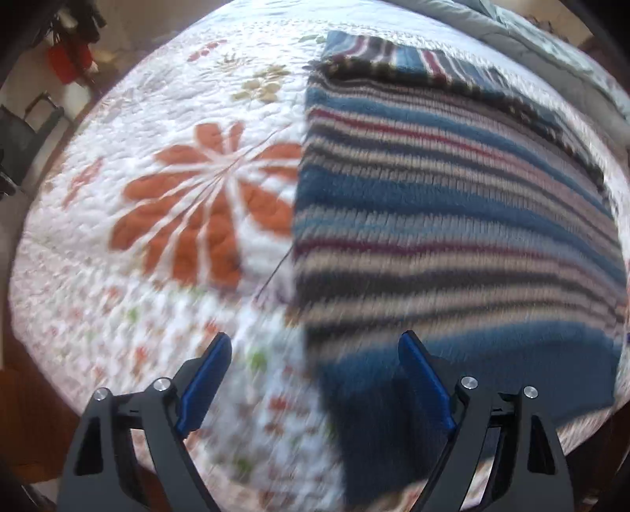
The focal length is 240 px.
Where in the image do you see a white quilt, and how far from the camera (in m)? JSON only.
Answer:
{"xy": [138, 284], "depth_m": 0.146}

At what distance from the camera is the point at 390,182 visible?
0.508 feet

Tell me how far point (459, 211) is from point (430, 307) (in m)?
0.076

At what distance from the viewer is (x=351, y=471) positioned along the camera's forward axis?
0.106m

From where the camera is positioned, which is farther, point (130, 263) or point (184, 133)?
point (184, 133)

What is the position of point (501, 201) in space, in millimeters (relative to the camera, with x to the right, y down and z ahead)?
(159, -56, 155)

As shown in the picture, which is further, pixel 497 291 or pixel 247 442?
pixel 497 291

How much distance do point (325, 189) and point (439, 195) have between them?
84 mm

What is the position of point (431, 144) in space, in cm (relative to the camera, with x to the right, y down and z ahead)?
(9.9, -10.4, 16.9)

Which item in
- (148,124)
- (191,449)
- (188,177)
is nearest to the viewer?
(191,449)

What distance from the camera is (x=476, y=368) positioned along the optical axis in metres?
0.121

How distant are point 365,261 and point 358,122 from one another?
0.121m

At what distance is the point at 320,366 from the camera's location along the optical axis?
0.416 feet

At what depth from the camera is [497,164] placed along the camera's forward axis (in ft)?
0.548

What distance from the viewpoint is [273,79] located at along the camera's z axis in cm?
20.8

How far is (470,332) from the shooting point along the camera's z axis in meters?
0.128

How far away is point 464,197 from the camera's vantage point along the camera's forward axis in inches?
6.08

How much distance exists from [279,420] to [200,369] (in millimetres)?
67
